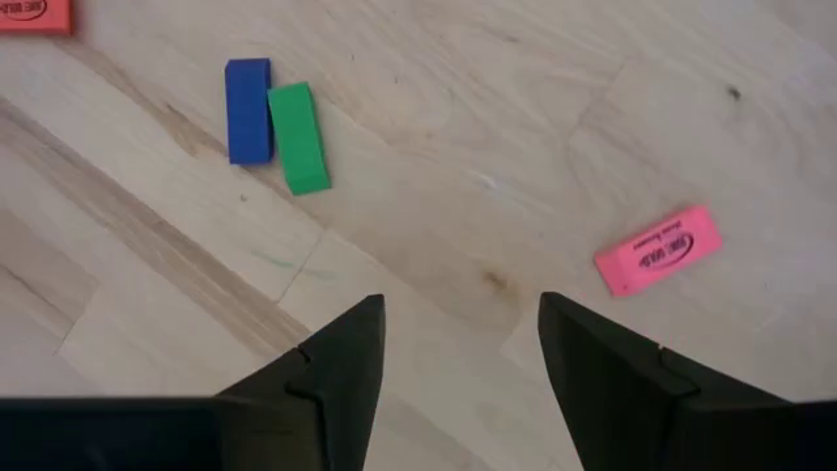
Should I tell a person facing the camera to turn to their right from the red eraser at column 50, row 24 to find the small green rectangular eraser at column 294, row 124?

No

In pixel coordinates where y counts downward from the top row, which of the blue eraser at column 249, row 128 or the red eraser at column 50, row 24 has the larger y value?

The blue eraser

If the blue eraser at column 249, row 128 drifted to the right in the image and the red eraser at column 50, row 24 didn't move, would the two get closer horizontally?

No

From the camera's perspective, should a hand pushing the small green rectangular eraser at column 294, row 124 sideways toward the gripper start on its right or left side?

Left

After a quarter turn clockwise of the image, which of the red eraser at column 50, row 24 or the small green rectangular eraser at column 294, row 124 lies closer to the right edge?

The red eraser

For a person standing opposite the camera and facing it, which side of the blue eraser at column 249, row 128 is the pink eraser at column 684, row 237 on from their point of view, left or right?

Left

